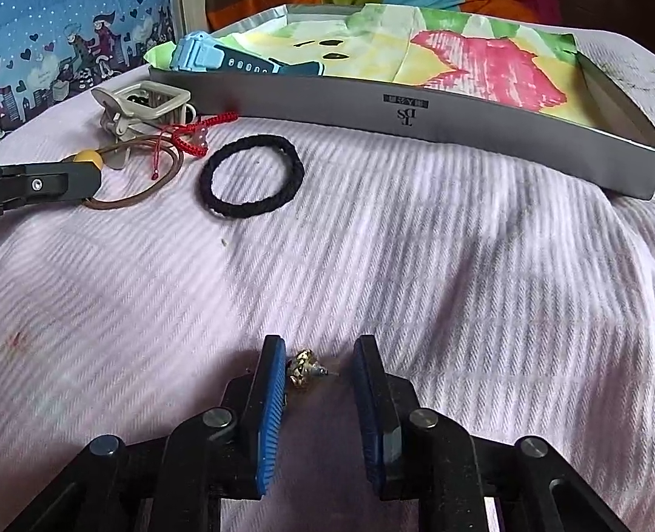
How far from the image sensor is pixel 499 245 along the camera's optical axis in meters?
0.131

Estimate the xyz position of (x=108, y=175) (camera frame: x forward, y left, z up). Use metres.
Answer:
(0.176, 0.121, 0.050)

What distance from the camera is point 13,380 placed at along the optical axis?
8.5 centimetres

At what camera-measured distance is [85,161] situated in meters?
0.157

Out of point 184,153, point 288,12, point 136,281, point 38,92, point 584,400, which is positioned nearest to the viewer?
point 584,400

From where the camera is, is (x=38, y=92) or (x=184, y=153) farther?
(x=38, y=92)

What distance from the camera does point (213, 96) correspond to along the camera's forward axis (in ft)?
0.681

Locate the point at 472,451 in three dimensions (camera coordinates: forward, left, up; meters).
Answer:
(0.064, -0.029, -0.037)

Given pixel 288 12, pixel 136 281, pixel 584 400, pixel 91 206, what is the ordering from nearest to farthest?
1. pixel 584 400
2. pixel 136 281
3. pixel 91 206
4. pixel 288 12

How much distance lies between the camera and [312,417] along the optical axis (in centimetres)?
10.2

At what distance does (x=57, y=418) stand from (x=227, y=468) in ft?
0.204

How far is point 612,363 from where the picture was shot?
3.68 inches

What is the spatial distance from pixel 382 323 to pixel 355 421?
3.7cm

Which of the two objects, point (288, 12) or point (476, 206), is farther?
point (288, 12)

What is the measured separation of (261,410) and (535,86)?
33.1cm

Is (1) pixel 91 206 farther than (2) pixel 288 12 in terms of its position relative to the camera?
No

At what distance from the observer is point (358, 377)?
0.098 m

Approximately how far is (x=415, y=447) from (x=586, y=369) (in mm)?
71

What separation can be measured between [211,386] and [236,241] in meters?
0.063

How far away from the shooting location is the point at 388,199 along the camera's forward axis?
15.8 centimetres

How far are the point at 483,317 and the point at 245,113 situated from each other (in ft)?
0.587

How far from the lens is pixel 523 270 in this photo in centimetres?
12.1

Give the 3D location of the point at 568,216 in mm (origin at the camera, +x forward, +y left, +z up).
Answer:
(137, -106, 20)
